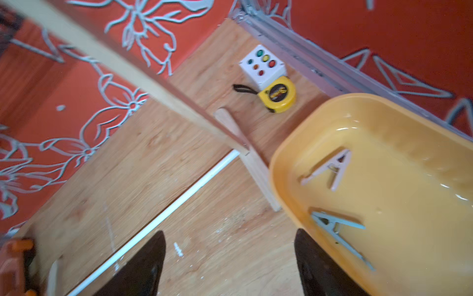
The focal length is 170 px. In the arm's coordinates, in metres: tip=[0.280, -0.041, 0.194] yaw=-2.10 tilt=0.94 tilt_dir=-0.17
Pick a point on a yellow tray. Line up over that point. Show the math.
Yellow tray: at (358, 98)
Spot straight below the gripper: (285, 226)
Gap right in the picture: about 0.111 m
Gap up in the picture: about 0.135 m
Picture right, in the arm's axes = (cos(yaw), sin(yaw)) = (cos(-2.10), sin(-2.10)) = (-0.505, -0.863)
Picture up, in the arm's axes = (-sin(yaw), cos(yaw)) = (0.863, -0.505)
Move = gap right * picture right + gap up * picture up = 0.111 * (-0.505, -0.863) + 0.135 * (0.863, -0.505) = (0.060, -0.164) m
New position = tip + move = (0.280, -0.041) + (0.060, -0.164) = (0.340, -0.205) m
Distance to move = sqrt(0.060^2 + (-0.164)^2) = 0.175 m
Lined up already (within 0.02 m)? 0.175 >= 0.02, so no
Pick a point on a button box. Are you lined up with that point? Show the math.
Button box: at (262, 64)
Spot straight below the gripper: (285, 226)
Gap right in the picture: about -0.007 m
Gap up in the picture: about 0.264 m
Picture right, in the arm's axes = (cos(yaw), sin(yaw)) = (cos(-2.10), sin(-2.10)) = (-0.505, -0.863)
Picture up, in the arm's axes = (-sin(yaw), cos(yaw)) = (0.863, -0.505)
Move = gap right * picture right + gap up * picture up = -0.007 * (-0.505, -0.863) + 0.264 * (0.863, -0.505) = (0.231, -0.127) m
New position = tip + move = (0.280, -0.041) + (0.231, -0.127) = (0.511, -0.168) m
Distance to move = sqrt(0.231^2 + (-0.127)^2) = 0.264 m
Lined up (within 0.02 m)? 0.264 >= 0.02, so no
